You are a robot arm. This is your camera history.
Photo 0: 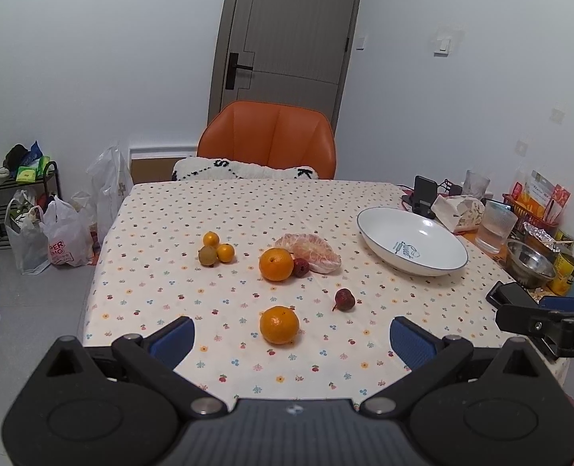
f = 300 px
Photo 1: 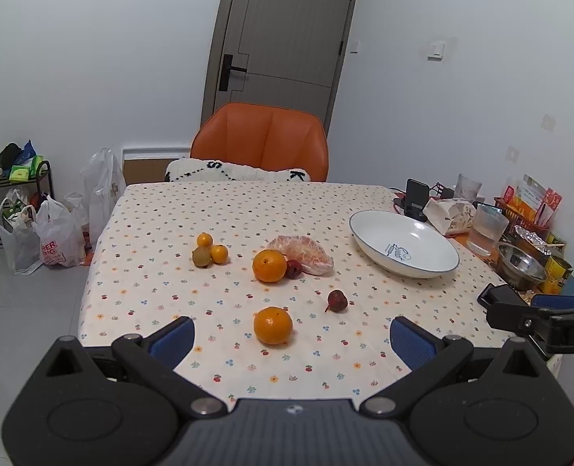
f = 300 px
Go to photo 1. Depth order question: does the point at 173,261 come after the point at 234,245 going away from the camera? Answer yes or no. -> No.
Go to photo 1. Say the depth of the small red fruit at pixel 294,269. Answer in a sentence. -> It's 39.4 centimetres away.
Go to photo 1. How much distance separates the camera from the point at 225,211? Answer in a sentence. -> It's 54.7 centimetres away.
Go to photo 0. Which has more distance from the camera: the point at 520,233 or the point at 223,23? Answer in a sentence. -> The point at 223,23 is more distant.
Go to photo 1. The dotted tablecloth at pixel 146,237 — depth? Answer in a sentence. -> That's 42.6 centimetres.
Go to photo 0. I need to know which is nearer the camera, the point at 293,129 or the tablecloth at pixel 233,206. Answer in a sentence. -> The tablecloth at pixel 233,206 is the nearer one.
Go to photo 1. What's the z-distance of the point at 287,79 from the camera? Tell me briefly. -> Roughly 177.5 centimetres.
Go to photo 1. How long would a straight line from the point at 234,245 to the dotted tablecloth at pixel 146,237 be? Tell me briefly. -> Estimated: 14.3 centimetres.
